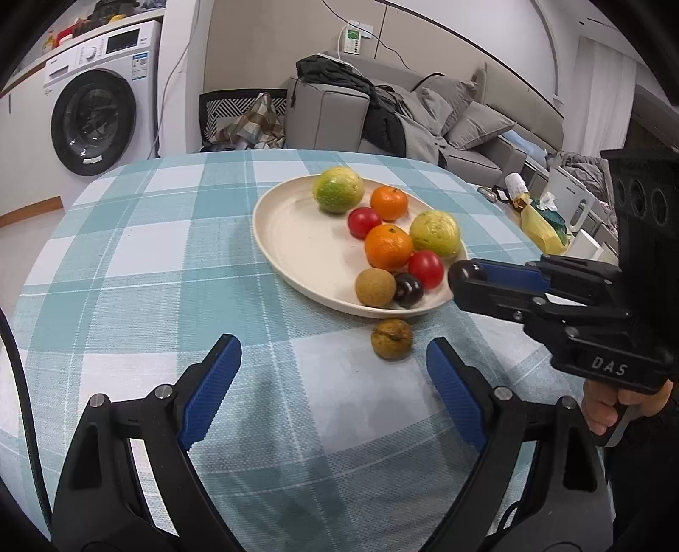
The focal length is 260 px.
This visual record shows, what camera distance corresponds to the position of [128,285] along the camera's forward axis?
15.9cm

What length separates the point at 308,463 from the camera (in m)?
0.105

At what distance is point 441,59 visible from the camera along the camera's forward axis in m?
1.315

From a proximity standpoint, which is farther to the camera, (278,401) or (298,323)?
(298,323)

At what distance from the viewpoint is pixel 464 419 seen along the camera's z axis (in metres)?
0.070

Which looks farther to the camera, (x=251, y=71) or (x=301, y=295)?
(x=251, y=71)

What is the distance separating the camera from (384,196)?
0.263 meters

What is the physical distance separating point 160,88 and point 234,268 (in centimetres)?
105.6

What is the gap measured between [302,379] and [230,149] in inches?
58.81

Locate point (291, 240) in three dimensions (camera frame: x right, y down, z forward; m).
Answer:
(-0.035, -0.022, 0.225)

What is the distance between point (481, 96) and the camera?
4.830 ft

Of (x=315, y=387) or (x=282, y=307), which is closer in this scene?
(x=315, y=387)

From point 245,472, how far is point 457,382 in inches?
4.26

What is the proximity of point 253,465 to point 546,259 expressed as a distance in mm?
227

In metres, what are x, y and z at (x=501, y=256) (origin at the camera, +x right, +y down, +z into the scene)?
(0.220, -0.013, 0.287)

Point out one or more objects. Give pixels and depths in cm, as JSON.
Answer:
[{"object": "brown longan", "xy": [376, 287], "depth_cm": 17.0}, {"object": "cream plate", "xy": [293, 238], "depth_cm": 22.8}, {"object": "bench", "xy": [178, 263], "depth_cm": 18.7}, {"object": "grey sofa", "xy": [327, 115], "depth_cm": 81.6}]

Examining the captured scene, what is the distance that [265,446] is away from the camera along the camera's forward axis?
0.108 meters

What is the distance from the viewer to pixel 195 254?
0.648 feet
